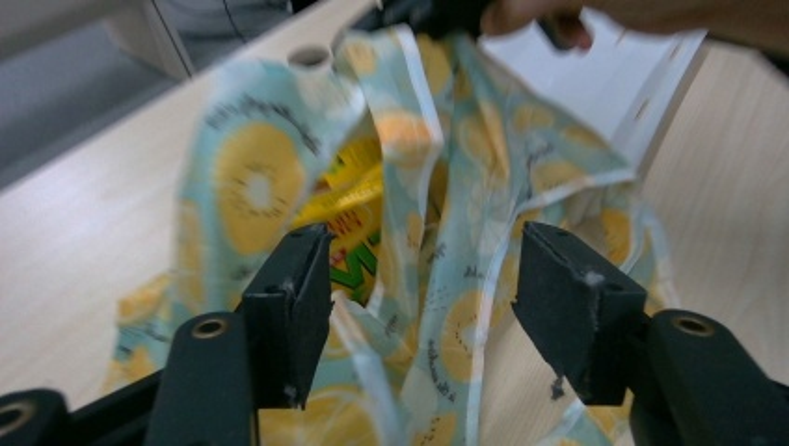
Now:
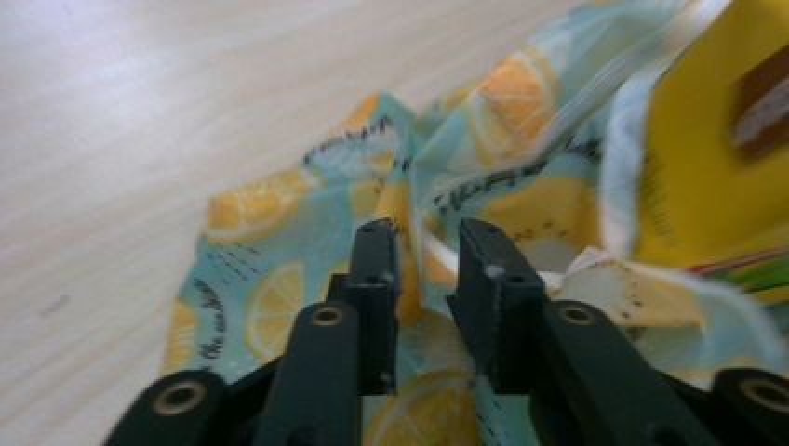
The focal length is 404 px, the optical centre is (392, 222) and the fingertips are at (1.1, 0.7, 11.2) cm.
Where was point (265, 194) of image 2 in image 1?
[148, 292]
